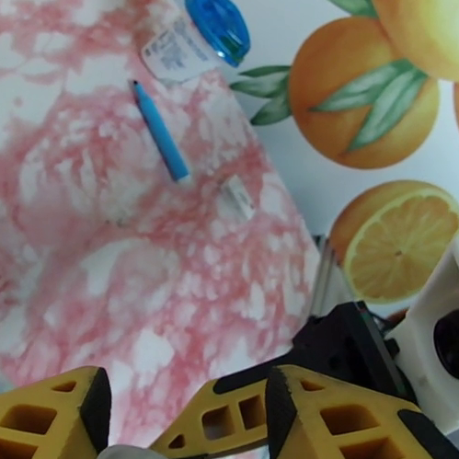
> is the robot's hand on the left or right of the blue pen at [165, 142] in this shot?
right
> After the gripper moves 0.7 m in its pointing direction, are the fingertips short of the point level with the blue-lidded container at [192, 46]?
no
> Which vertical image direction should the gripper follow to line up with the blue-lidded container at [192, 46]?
up
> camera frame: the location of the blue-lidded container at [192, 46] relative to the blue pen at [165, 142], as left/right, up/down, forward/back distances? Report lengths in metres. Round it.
right 0.03 m, up 0.11 m, back 0.00 m
